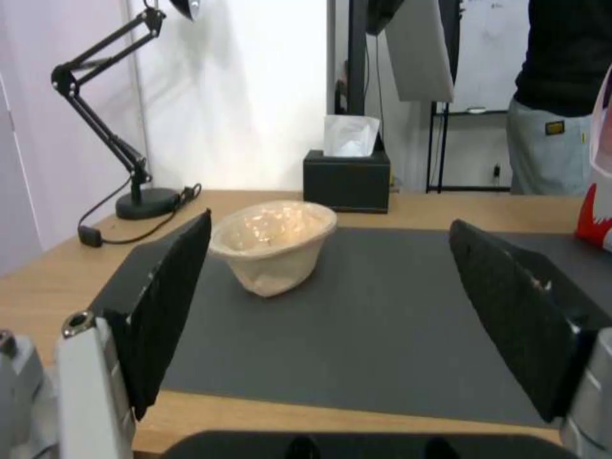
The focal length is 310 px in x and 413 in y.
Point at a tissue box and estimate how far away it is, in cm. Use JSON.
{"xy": [343, 183], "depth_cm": 72.5}
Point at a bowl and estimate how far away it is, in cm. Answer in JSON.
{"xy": [260, 252], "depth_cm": 39.6}
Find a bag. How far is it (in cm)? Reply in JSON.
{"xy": [593, 230], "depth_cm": 56.6}
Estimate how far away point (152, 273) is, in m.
0.089
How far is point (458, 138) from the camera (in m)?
2.753
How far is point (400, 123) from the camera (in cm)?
288.0
